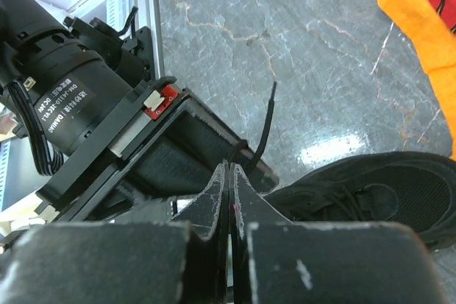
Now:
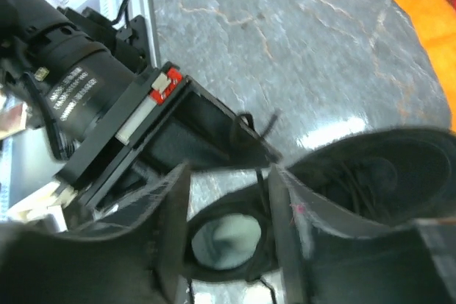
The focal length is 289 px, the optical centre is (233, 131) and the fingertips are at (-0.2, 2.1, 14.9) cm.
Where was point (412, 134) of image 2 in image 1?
[414, 161]
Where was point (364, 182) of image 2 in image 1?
[365, 207]
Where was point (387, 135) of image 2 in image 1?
[388, 159]
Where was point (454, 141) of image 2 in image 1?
out of view
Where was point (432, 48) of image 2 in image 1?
[435, 75]
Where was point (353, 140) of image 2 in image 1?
[354, 162]
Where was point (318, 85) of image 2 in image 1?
[320, 105]
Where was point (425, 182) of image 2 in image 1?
[426, 210]
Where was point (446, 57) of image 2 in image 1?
[448, 86]
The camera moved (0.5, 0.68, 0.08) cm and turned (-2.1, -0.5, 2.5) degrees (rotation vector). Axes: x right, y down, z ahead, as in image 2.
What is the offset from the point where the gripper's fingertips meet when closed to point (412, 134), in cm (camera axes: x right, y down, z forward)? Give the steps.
Match in image 1: (414, 161)
Lens distortion: small
Without the rotation = (414, 161) rotated by (2.1, 0.5, -2.5) degrees = (418, 142)
Parallax in y = 142 − 134 = 8 px, too small to triangulate
Depth ≈ 23.3 cm
Right of the camera ≈ 14.6 cm
Down from the camera ≈ 0.2 cm
Offset = (right, down, depth) − fingertips = (14.6, 0.2, 23.3) − (-0.2, 2.1, 14.9) = (14.8, -1.9, 8.4) cm
If I closed now, would that point be between the fingertips? no
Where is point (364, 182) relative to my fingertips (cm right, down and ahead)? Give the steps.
Match in image 1: (365, 207)
Lens distortion: small
Without the rotation = (365, 207) rotated by (2.1, 0.5, -2.5) degrees = (370, 190)
Parallax in y = 190 − 182 = 8 px, too small to triangulate
Depth ≈ 22.2 cm
Right of the camera = (x − centre x) × depth ÷ focal length = (364 − 233) × 22.2 ÷ 289 = 10.1 cm
Down from the camera = (y − centre y) × depth ÷ focal length = (182 − 131) × 22.2 ÷ 289 = 3.9 cm
Offset = (right, down, depth) − fingertips = (10.1, 3.9, 22.2) − (-0.2, 2.1, 14.9) = (10.3, 1.8, 7.3) cm
If I closed now, would that point be between the fingertips? no
